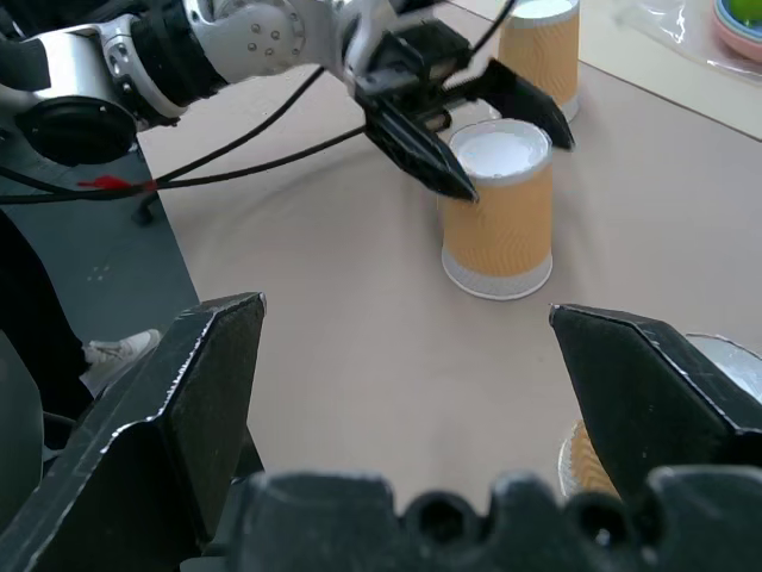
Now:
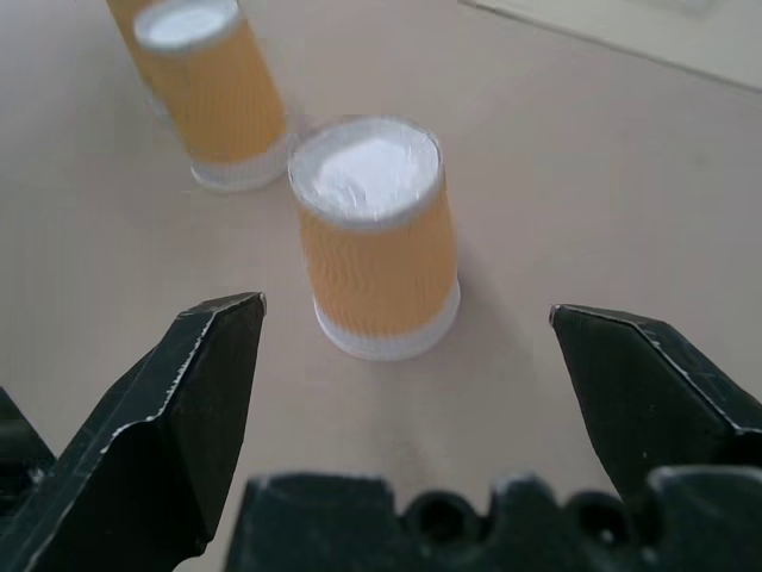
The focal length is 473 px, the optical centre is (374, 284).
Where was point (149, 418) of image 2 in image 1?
on the gripper
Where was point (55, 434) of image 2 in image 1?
hidden
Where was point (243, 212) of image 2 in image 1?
[492, 322]
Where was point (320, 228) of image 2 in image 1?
hidden
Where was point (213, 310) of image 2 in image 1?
on the gripper
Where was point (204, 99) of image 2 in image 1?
[497, 221]
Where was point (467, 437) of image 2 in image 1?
out of view
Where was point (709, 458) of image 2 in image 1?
on the gripper
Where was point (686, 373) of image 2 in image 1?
on the gripper
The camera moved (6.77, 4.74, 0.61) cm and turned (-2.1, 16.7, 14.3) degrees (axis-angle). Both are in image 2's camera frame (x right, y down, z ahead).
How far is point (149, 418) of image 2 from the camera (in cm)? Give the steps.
In image 1: it moves with the camera, so can't triangulate
Depth ≈ 5.7 cm
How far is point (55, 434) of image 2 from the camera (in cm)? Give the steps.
In image 1: hidden, so can't triangulate
Depth ≈ 21.2 cm
